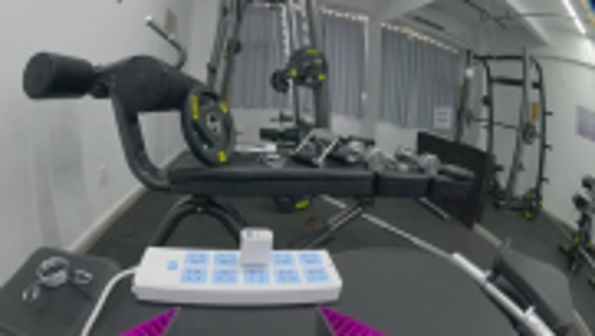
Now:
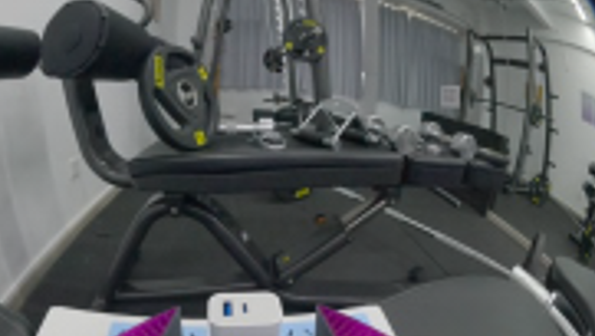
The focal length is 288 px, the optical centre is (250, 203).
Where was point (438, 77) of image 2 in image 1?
[438, 97]
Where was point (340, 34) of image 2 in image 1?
[343, 55]
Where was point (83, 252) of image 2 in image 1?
[109, 247]
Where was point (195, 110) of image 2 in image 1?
[218, 135]
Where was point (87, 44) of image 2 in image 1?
[152, 90]
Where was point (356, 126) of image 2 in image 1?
[339, 149]
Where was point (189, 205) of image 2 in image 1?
[210, 206]
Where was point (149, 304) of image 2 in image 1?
hidden
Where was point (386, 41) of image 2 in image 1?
[387, 62]
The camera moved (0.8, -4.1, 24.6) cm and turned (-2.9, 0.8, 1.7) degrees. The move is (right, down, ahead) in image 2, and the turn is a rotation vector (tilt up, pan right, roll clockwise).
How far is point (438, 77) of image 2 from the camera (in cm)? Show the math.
Match in image 1: (438, 97)
Lens distortion: too large to triangulate
Estimated depth ≈ 400.7 cm
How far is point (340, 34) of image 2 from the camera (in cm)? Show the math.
Match in image 1: (343, 55)
Lens distortion: too large to triangulate
Estimated depth ≈ 376.0 cm
